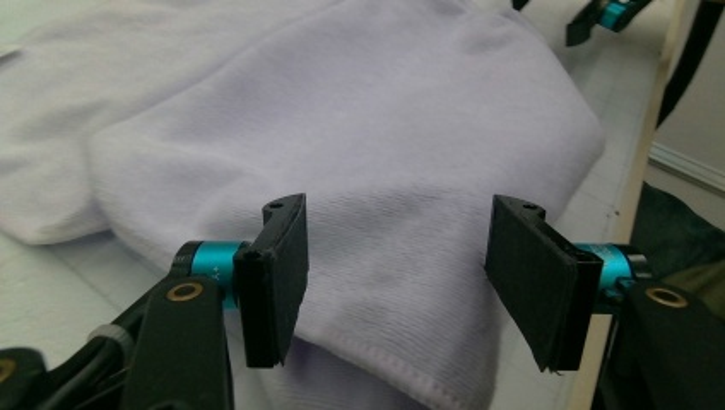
Question: Say the depth of the point at <77, 339>.
A) 239 mm
B) 157 mm
Answer: B) 157 mm

Question: Is the point at <151, 226> further away from the camera than the point at <146, 50>?
A) Yes
B) No
Answer: B) No

Question: Which one is more distant from the lens: the point at <154, 118> or the point at <168, 245>?
A) the point at <154, 118>
B) the point at <168, 245>
Answer: A) the point at <154, 118>

Question: Checking: how far is the point at <633, 274> from my camera right now?
A) 35 mm
B) 17 mm
C) 8 mm
D) 75 mm
Answer: D) 75 mm

